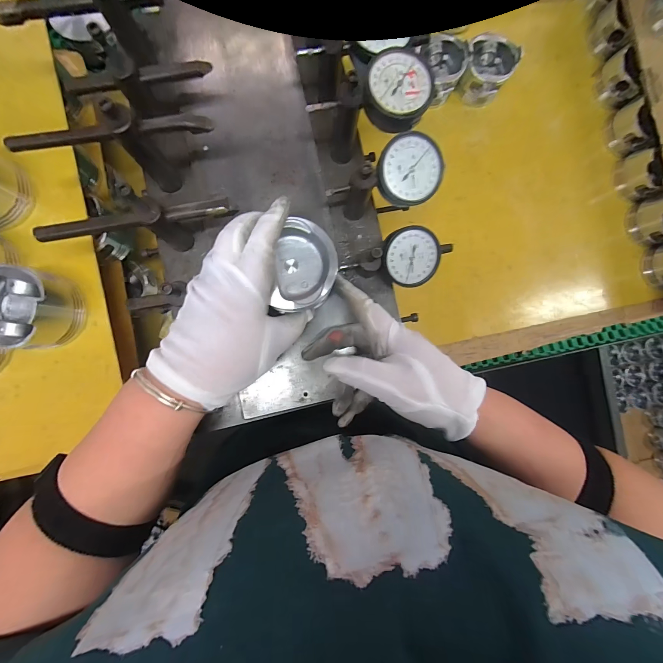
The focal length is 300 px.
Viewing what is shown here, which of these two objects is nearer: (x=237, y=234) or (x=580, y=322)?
(x=237, y=234)

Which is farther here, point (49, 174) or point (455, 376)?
point (49, 174)

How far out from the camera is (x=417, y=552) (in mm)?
119

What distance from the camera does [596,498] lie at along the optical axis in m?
0.225

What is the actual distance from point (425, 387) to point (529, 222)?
0.413 m

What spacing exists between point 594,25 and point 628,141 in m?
0.202

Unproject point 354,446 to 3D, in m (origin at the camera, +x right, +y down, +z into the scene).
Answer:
(0.016, 0.078, 0.206)

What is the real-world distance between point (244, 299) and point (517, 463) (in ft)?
0.740

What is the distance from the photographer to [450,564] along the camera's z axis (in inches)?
4.58

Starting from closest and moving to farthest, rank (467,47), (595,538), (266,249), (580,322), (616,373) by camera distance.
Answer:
(595,538), (266,249), (467,47), (580,322), (616,373)

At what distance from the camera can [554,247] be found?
1.549ft

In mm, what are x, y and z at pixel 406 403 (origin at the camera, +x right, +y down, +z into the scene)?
(51, 49, 204)

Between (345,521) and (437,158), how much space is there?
10.56 inches

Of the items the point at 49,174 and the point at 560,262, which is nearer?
the point at 49,174

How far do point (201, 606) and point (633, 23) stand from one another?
0.822m

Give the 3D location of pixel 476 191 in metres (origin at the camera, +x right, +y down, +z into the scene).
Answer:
(0.229, -0.221, 0.476)

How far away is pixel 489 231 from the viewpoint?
462mm

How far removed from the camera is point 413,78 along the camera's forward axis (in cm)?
23.5

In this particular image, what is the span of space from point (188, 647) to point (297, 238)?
230mm

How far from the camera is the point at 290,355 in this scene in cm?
28.6

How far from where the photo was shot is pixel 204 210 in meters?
0.238

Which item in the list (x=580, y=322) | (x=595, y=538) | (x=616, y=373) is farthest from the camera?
(x=616, y=373)

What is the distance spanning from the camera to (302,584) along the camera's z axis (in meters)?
0.115
